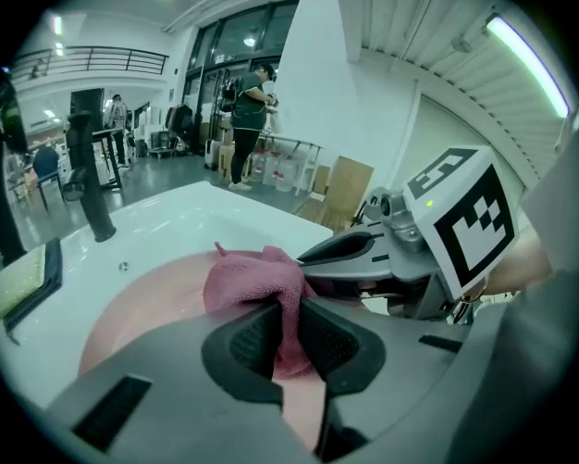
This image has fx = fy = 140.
Q: Answer this for the image: the white sink @ 187,212 closer to the camera than the pink cloth @ 256,282? Answer yes or no.
A: No.
Q: Give me the range from the camera to point 288,249. Round it. Write numbers in words.
A: Twenty-five centimetres.
Q: Please report the distance between the lens and point 308,139. Round it. Write numbers in words.
A: Two hundred sixteen centimetres.
Q: Work out how far the pink cloth @ 256,282 is from the white sink @ 187,212. Round it. Write numbers in words.
A: Twenty-six centimetres.
